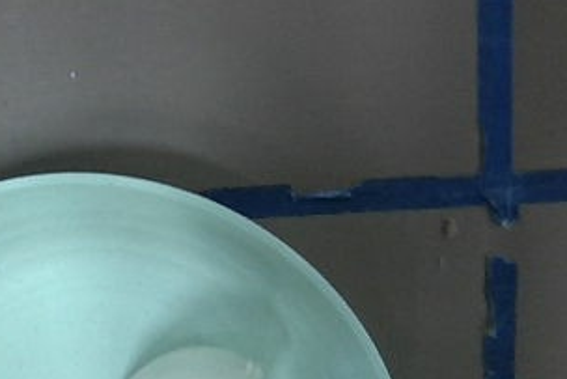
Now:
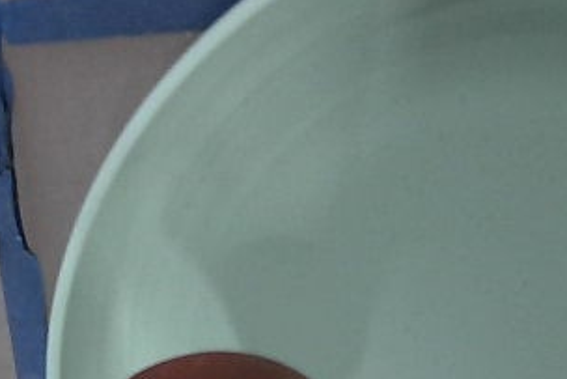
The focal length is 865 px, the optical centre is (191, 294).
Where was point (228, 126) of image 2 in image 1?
out of view
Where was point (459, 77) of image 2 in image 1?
[48, 272]
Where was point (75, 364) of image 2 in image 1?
out of view
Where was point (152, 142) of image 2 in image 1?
out of view
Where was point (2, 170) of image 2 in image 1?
out of view
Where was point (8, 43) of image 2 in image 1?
out of view
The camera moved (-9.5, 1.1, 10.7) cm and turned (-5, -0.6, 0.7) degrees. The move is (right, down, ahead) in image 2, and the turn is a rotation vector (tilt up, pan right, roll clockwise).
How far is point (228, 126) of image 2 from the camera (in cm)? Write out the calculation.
Same point in image 1: out of view, so can't triangulate
Depth ~ 17.0 cm
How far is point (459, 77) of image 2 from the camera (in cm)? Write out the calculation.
Same point in image 1: (48, 272)
Lens distortion: small
Corrected for the turn = (48, 272) rotated by (5, 0.6, -0.7) degrees = (56, 198)
Disparity in x = 56 - 459 = -403 px
Pixels from centre = 56 - 191 = -135 px
Depth = (focal length * move right - pixels from centre * move ahead) / disparity = (865 * (-9.5) - (-135) * 10.7) / (-403) = (-8217.5 - (-1444.5)) / (-403) = -6773 / (-403) = 16.8 cm
